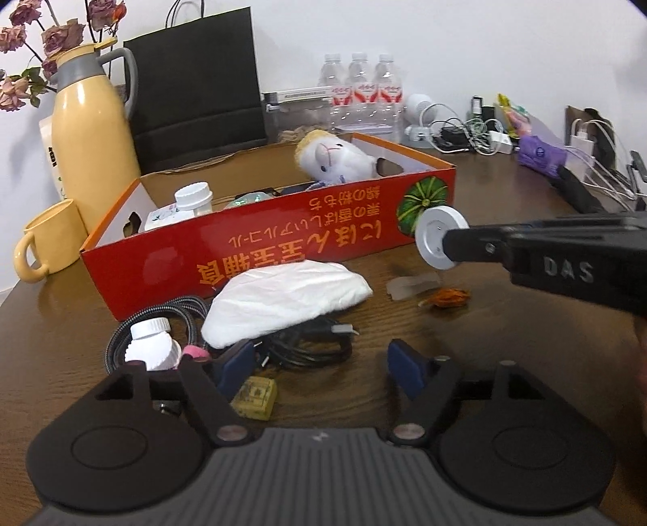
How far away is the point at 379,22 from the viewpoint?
1.657 ft

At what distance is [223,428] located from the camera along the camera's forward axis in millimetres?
60

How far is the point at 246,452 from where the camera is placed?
2.05 inches

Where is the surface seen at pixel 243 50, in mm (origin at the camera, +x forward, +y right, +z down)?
(404, -133, -374)

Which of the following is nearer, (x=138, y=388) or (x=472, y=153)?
(x=138, y=388)

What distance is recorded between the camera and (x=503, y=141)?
1.946 ft

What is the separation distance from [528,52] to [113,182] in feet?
3.62

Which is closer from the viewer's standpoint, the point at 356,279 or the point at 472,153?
the point at 356,279

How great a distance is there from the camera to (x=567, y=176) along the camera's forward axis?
0.35 meters

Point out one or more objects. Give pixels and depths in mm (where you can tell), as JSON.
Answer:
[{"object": "red cardboard box", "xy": [259, 243], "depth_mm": 216}, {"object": "yellow mug", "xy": [49, 243]}, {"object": "white cloth", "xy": [283, 300], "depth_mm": 179}, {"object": "plush sheep", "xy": [336, 160], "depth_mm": 261}, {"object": "small white bottle", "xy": [152, 344], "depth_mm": 165}, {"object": "orange scrap", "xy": [447, 300], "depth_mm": 194}]

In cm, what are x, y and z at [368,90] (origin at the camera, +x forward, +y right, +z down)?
(55.1, 9.8, -37.6)

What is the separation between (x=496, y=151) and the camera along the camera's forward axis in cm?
60.9

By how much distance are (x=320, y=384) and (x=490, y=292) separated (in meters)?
0.15

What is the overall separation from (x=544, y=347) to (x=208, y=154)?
1.807 ft

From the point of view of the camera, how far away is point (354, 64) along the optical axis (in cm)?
54.2

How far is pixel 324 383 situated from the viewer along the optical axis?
0.519 ft

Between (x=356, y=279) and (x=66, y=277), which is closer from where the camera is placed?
(x=356, y=279)

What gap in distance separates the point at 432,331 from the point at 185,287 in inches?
7.06
